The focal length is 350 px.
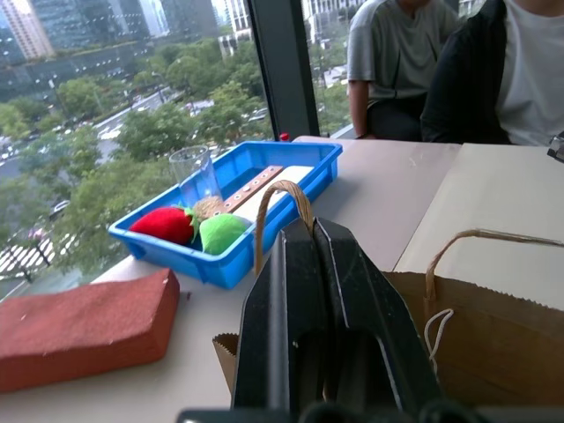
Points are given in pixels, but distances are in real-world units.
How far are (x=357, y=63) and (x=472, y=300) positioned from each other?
1.054m

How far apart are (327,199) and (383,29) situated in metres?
0.815

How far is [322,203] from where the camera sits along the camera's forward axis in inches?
21.97

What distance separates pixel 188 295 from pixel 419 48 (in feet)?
3.671

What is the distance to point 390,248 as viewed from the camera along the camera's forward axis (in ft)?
1.414

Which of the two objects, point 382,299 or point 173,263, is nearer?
point 382,299

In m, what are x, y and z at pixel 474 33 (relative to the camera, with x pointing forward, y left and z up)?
(0.788, -0.453, 0.413)

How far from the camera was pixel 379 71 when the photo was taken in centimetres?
116.0

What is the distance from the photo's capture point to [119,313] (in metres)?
0.373

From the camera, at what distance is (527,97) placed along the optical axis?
0.792 meters

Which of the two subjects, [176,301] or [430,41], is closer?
[176,301]

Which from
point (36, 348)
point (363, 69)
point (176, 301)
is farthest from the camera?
point (363, 69)

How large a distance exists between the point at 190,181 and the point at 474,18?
2.512ft

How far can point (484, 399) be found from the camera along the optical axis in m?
0.237

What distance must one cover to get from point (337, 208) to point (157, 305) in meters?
0.295

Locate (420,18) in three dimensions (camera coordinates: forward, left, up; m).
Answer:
(1.106, -0.461, 0.629)

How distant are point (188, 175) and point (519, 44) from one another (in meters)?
0.788

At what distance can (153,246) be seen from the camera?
1.464 ft

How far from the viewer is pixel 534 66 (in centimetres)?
77.4

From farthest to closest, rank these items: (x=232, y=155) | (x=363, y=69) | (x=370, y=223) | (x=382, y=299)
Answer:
(x=363, y=69) → (x=232, y=155) → (x=370, y=223) → (x=382, y=299)

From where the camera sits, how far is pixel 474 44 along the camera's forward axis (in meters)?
0.788

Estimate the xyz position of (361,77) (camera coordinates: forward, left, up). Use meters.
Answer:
(1.130, -0.273, 0.444)

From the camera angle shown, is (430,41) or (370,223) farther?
(430,41)
